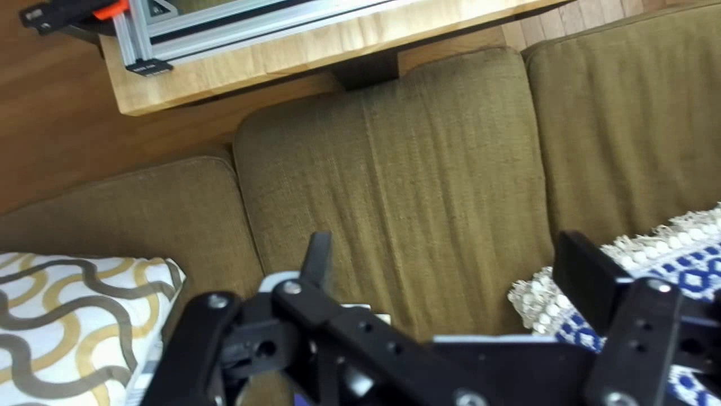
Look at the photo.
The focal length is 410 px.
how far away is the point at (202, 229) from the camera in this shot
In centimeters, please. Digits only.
78.7
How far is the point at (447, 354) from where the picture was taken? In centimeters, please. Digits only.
9.0
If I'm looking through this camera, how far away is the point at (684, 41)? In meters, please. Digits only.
0.662
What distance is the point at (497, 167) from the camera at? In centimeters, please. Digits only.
71.6
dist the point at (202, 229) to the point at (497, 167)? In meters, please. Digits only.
0.554
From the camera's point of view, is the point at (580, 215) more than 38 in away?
No
